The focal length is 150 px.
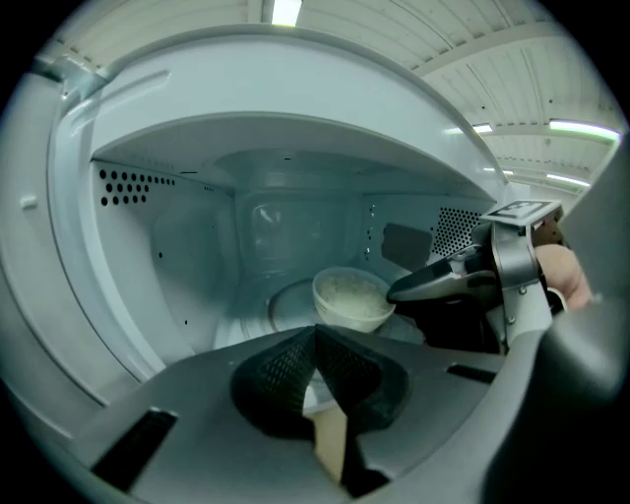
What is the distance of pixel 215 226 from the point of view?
0.638 ft

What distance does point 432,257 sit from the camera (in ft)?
0.606

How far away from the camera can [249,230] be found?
280mm

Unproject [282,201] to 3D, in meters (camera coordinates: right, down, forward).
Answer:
(-0.062, -0.099, 0.284)

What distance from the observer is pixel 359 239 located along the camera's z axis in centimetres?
35.8

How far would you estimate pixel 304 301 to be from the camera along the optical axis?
0.235m

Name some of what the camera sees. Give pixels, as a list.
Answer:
- cavity walls [149, 245]
- glass turntable [285, 305]
- white bowl [349, 298]

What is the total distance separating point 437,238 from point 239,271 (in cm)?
33.6

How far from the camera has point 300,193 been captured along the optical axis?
0.287 m

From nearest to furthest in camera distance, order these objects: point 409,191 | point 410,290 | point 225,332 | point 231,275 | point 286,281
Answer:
1. point 410,290
2. point 225,332
3. point 409,191
4. point 231,275
5. point 286,281

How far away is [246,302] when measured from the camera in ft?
0.717

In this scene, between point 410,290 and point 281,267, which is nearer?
point 410,290

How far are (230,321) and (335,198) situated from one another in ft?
0.979

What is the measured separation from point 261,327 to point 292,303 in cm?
6.5

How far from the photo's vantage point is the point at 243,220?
27.0 cm

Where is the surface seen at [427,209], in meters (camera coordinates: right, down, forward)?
(0.169, -0.062, 0.185)

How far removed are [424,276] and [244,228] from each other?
29.1 cm

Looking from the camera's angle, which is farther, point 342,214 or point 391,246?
point 342,214
